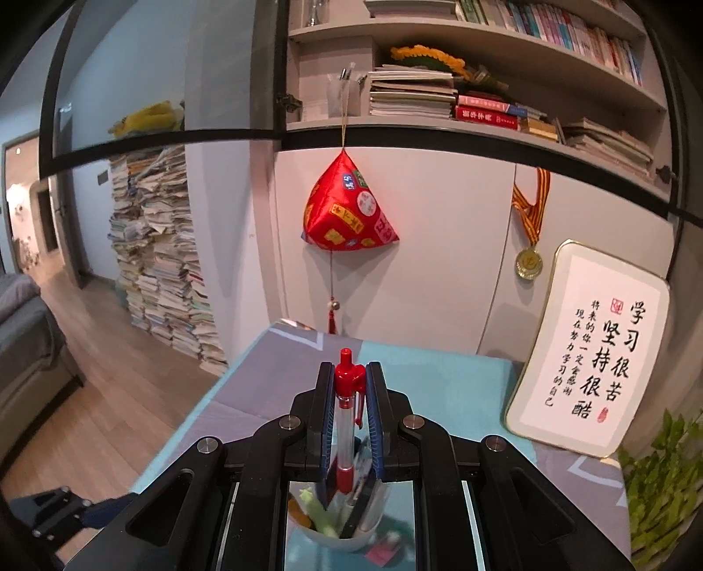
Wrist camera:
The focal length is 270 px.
* **point 483,86 distance from viewpoint:** 46.1 cm.
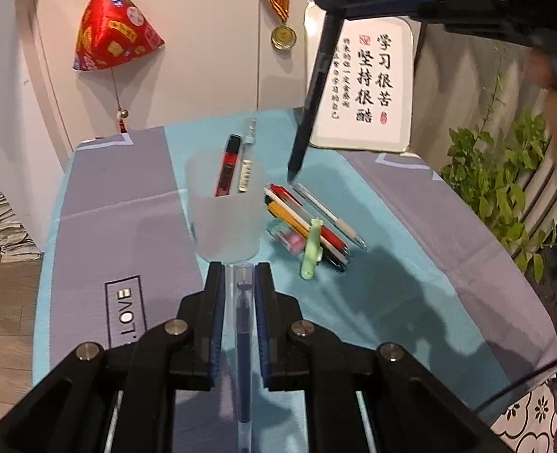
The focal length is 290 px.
* **point 390,176 distance from viewpoint:** 42.1 cm.
